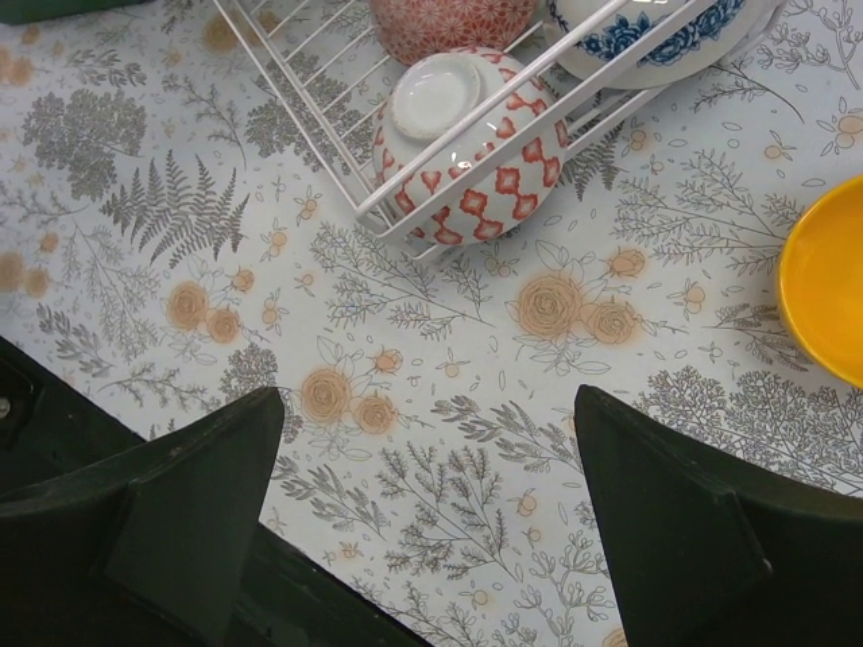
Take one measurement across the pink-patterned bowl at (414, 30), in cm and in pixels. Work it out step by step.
Actual size ≈ 9.0 cm
Edges: (376, 32), (519, 32)
Size in the image = 519 - 376 = 143 px
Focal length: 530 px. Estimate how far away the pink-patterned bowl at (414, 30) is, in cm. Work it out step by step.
Distance = focal length × actual size / size in the image = 530 × 9.0 / 143 = 33.4 cm
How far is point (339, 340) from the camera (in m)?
0.389
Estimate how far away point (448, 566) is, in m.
0.349
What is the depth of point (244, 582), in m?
0.394
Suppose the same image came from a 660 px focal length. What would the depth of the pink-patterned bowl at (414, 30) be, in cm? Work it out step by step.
Distance = focal length × actual size / size in the image = 660 × 9.0 / 143 = 41.5 cm
